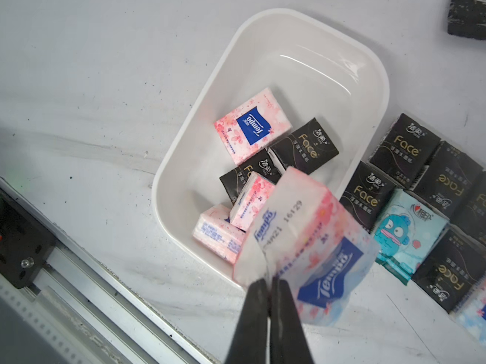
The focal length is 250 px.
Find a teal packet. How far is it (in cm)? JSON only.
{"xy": [407, 226], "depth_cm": 24.8}
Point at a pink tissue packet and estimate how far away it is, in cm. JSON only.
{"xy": [306, 243], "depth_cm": 9.8}
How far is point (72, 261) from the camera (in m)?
0.312
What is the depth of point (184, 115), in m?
0.318
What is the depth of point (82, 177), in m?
0.323
